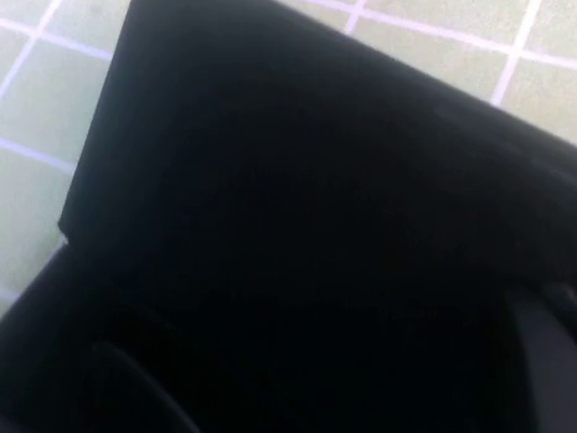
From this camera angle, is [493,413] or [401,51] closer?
[493,413]

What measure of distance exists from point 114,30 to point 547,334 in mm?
178

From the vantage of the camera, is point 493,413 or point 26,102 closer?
point 493,413

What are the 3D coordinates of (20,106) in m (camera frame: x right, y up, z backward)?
(-0.083, 0.034, -0.227)

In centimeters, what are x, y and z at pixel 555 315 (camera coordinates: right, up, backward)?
(3.6, -1.3, -10.5)

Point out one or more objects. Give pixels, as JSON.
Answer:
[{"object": "black flap lid", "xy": [333, 139]}]

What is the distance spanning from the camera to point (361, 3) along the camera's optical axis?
8.96 inches

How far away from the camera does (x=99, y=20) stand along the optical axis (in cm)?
23.7

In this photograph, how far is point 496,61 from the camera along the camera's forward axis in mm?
213

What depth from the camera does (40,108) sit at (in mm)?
225

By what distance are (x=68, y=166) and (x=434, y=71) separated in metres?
0.109

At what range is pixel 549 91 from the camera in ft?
0.682

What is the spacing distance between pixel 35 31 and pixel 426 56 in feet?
0.408

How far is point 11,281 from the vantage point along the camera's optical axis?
20.1 centimetres

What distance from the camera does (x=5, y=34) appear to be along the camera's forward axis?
0.239 m

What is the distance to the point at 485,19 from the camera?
0.220 m

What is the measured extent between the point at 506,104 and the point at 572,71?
0.021 m
